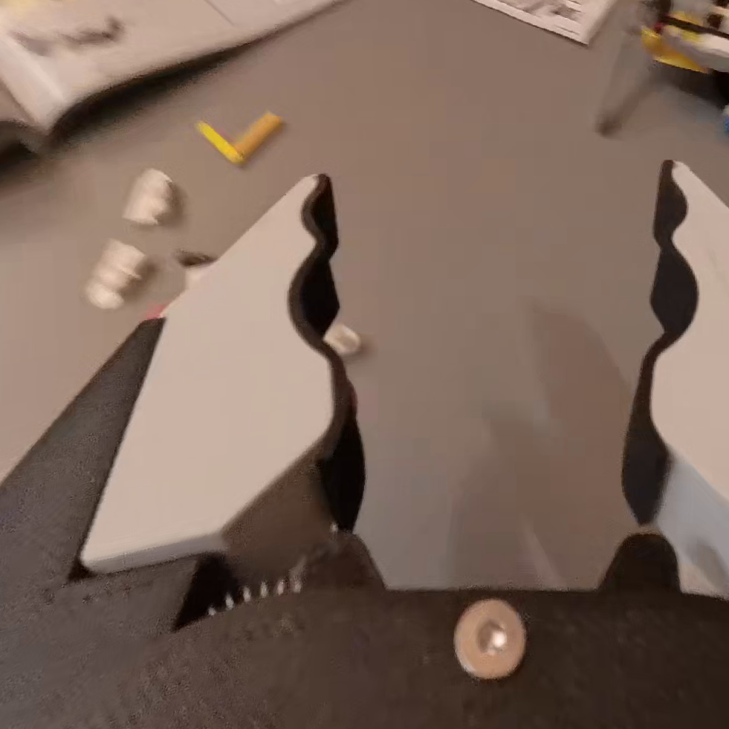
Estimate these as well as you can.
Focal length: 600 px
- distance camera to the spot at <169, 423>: 8cm.
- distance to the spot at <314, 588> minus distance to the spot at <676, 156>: -17cm.
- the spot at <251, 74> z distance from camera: 27cm.
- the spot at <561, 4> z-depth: 27cm.
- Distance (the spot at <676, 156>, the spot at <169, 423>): 24cm.
